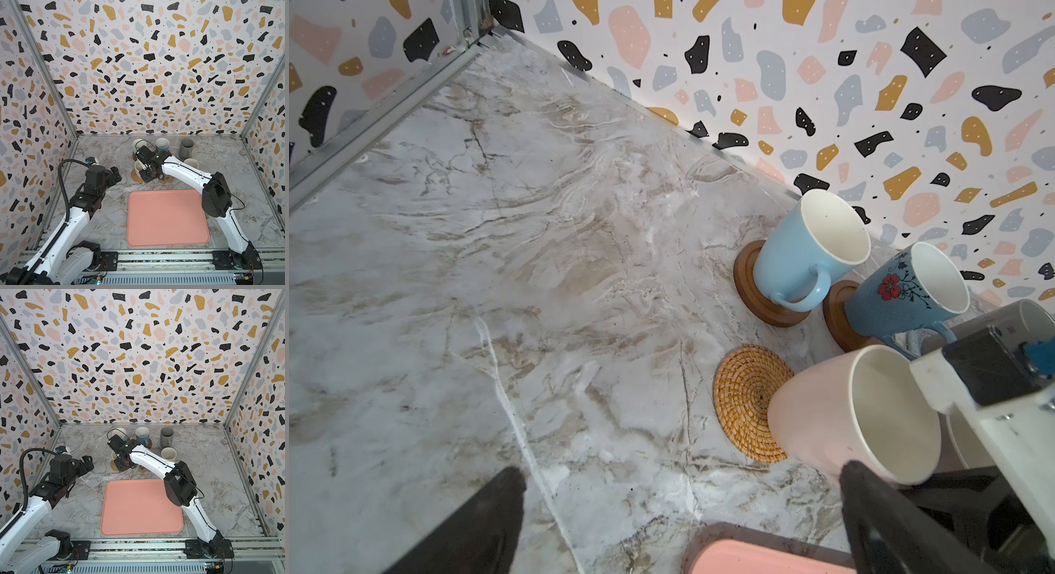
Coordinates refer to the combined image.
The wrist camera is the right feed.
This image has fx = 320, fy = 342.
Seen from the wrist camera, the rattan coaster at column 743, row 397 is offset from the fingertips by 6.1 cm to the right.
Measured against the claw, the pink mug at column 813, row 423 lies right.
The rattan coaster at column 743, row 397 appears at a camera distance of 31.4 cm.
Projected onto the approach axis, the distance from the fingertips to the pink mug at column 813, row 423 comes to 9.8 cm.
